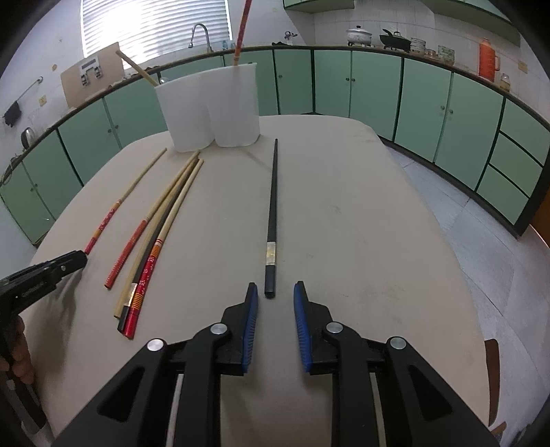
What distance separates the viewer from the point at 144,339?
10.8cm

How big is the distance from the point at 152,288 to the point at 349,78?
6.269 ft

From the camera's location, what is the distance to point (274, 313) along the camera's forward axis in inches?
4.74

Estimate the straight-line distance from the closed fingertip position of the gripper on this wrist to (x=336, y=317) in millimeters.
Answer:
40

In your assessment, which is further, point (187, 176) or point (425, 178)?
point (425, 178)

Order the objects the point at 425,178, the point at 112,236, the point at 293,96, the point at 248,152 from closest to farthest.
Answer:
the point at 112,236
the point at 248,152
the point at 425,178
the point at 293,96

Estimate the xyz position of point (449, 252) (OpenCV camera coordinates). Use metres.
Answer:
(0.147, 0.015, 0.133)

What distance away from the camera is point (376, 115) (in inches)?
52.07

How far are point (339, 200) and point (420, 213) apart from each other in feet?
0.272

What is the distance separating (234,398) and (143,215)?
7.88 inches

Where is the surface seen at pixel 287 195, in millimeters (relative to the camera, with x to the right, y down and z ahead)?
(12, -37, 198)

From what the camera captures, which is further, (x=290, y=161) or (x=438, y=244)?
(x=290, y=161)

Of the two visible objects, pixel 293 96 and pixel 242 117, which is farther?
pixel 293 96

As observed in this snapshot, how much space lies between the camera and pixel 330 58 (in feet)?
4.346

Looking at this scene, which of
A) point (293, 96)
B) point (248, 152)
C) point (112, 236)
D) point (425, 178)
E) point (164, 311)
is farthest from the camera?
point (293, 96)

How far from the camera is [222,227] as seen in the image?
175mm

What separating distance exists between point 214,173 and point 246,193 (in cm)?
6.7

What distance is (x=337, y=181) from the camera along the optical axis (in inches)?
8.19

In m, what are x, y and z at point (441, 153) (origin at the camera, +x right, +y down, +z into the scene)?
(1.115, -0.543, 1.010)

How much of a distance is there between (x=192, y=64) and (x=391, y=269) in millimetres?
1686

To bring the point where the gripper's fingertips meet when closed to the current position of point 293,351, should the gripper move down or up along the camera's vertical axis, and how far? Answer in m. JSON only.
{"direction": "down", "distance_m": 0.028}

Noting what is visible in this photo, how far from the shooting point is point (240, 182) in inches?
8.68

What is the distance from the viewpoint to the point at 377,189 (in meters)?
0.195

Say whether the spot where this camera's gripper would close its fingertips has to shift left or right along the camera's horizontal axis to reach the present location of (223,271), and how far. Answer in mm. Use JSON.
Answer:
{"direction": "left", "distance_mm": 37}

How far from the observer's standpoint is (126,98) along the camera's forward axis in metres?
0.968

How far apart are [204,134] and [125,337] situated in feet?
0.951

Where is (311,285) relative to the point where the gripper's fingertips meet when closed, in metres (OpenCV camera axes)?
(0.022, -0.004, 0.001)
